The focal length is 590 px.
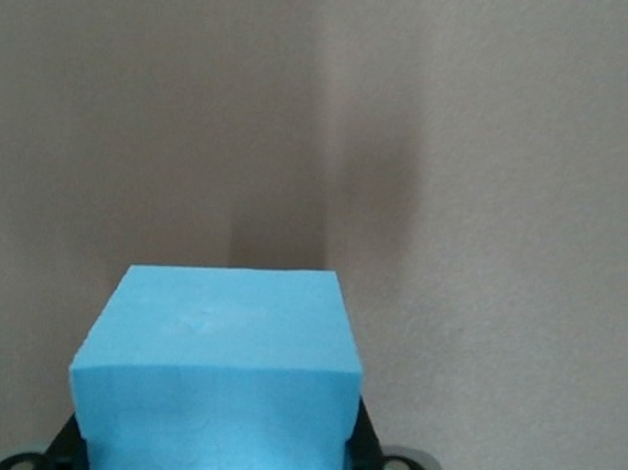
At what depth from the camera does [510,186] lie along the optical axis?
7.25 inches

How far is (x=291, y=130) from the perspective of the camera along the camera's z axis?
0.604 ft

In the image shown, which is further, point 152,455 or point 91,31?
point 91,31

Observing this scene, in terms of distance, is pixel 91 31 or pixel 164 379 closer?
pixel 164 379

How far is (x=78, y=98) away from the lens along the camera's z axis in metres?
0.19

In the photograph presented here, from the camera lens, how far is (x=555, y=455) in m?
0.20

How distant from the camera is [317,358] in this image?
0.401 ft

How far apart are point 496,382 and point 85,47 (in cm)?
17.1

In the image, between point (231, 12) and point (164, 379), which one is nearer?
point (164, 379)

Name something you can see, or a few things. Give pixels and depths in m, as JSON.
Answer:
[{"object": "blue block", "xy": [216, 336], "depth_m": 0.126}]

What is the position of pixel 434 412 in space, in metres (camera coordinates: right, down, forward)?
(0.039, 0.059, 0.201)

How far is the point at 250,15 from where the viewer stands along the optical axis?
177mm

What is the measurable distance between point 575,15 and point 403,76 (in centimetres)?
5.1

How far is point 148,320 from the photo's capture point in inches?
5.15

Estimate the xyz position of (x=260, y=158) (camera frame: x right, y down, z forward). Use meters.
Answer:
(-0.017, -0.024, 0.187)

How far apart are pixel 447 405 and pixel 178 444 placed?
10.8 centimetres

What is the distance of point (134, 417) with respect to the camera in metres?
0.12

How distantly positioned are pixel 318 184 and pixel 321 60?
38 mm
